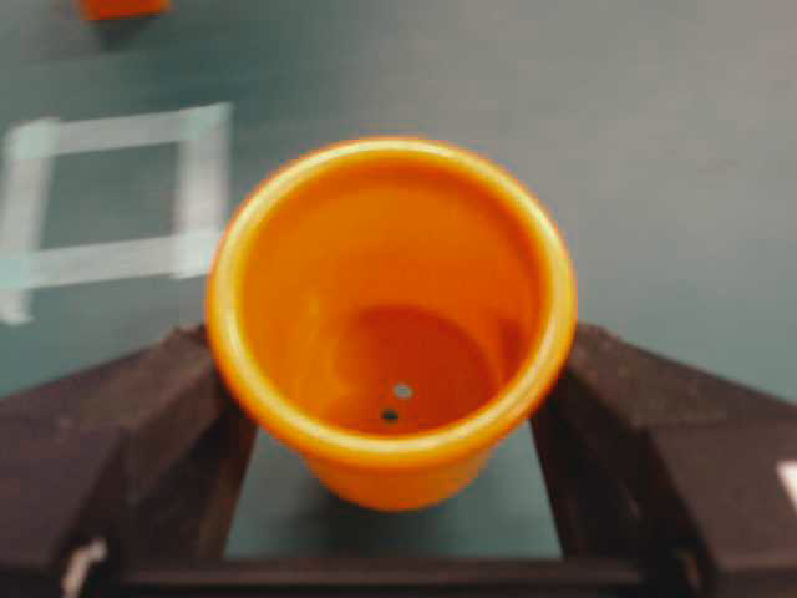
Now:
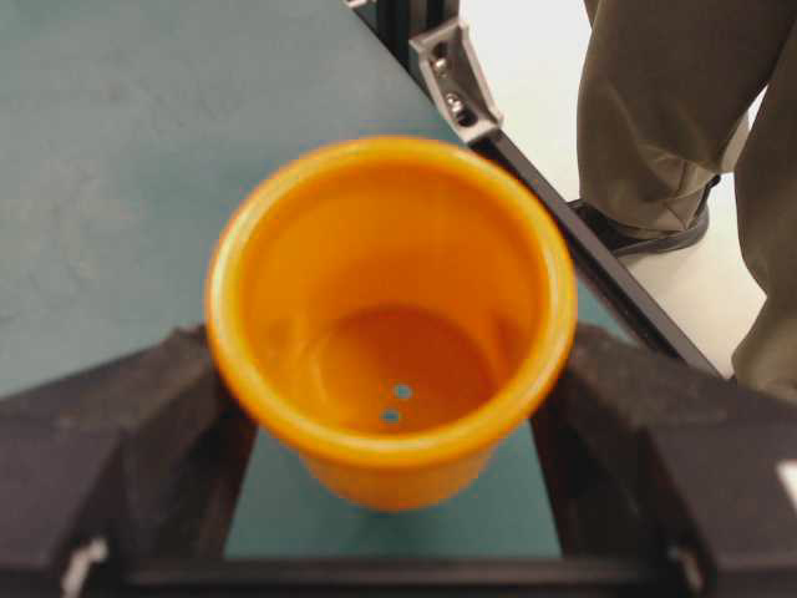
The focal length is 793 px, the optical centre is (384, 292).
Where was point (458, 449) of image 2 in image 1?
moved
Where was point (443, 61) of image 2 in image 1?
out of view
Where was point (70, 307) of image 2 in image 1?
[791, 182]
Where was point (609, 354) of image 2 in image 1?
on the gripper
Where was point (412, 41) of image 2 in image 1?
out of view
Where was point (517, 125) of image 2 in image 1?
out of view
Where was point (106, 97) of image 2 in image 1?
out of view
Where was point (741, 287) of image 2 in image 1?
out of view
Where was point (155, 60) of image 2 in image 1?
out of view
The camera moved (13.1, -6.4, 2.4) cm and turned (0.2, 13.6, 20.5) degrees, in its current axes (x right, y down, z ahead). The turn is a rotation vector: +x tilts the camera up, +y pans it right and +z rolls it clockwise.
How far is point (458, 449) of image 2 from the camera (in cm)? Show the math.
In image 1: it moved, so can't triangulate
Estimated depth ≈ 10.9 cm
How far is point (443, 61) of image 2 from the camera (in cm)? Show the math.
In image 1: out of view, so can't triangulate
Estimated depth ≈ 25.0 cm
